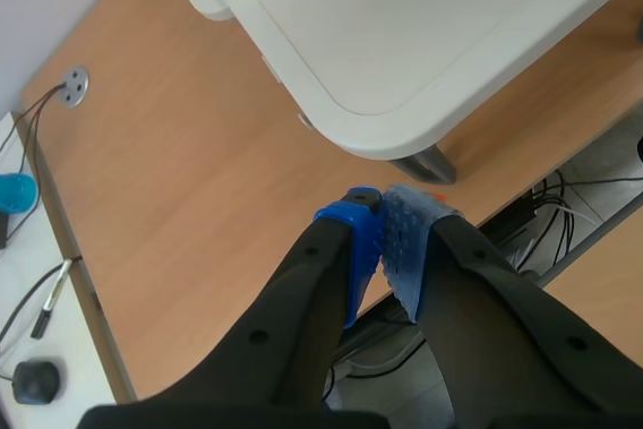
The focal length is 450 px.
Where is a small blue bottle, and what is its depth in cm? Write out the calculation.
Position in the image: (10, 194)
Edge pixels: (6, 174), (6, 213)
Size in pixels = 213 - 174 = 39 px
Real size: about 6.4 cm
Distance from the camera = focal length * real size / size in pixels = 450 * 6.4 / 39 = 73.8 cm
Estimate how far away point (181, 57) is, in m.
0.666
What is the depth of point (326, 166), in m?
0.539
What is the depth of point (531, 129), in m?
0.449
